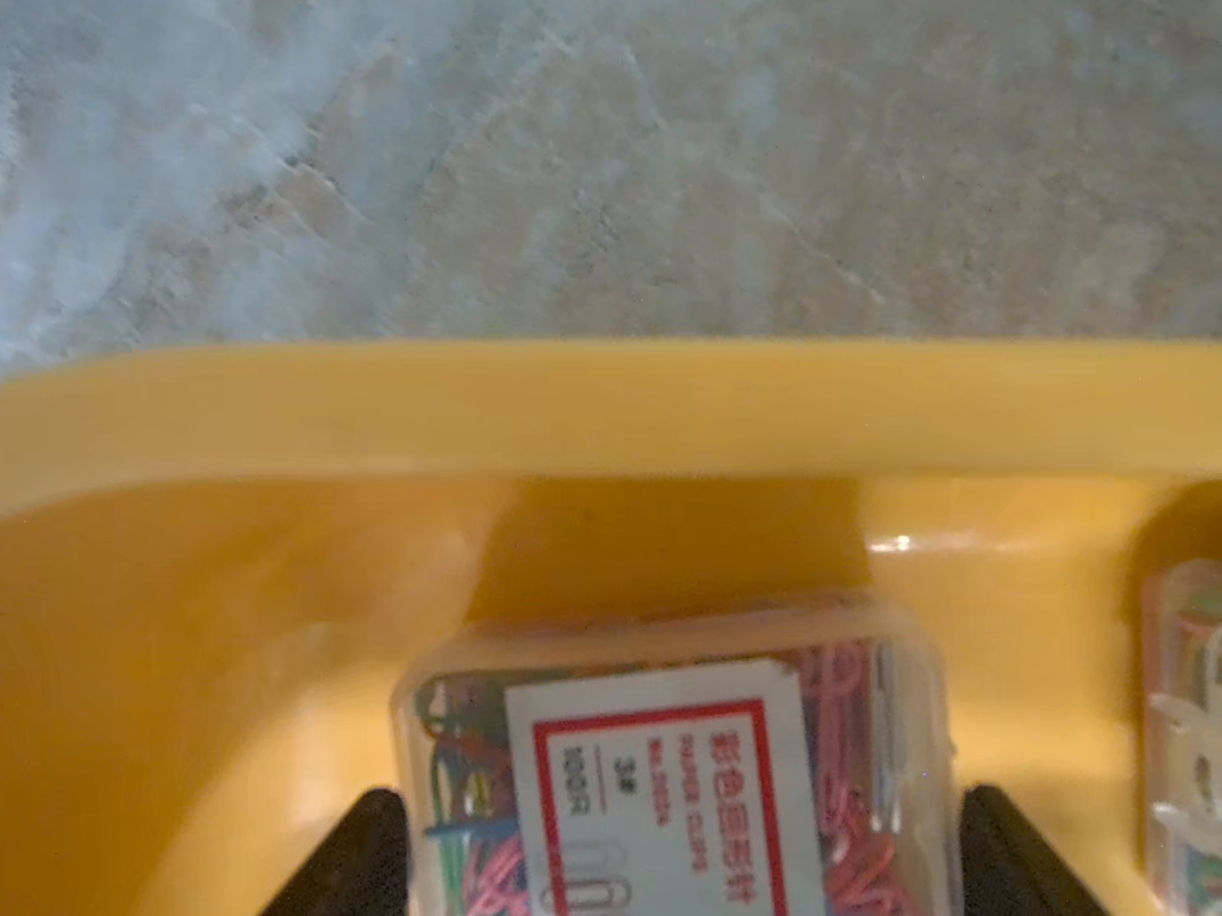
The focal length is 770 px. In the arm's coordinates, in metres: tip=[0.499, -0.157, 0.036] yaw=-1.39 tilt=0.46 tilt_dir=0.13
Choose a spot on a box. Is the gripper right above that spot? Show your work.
Box: pixel (674, 858)
Where the gripper would land: (682, 818)
Error right in the image ≈ -0.001 m
Error up in the image ≈ -0.003 m
Image right, in the arm's axes = (cos(yaw), sin(yaw)) = (cos(-1.39), sin(-1.39)) = (0.180, -0.984)
Image up, in the arm's axes = (-sin(yaw), cos(yaw)) = (0.984, 0.180)
Move = error right × image right + error up × image up = -0.001 × (0.180, -0.984) + (-0.003) × (0.984, 0.180) = (-0.003, 0.000) m
New position = tip + move = (0.499, -0.157) + (-0.003, 0.000) = (0.496, -0.157) m
Length of the move = √((-0.003)² + 0.000²) = 0.003 m
Lined up (within 0.02 m)? 0.003 < 0.02, so yes
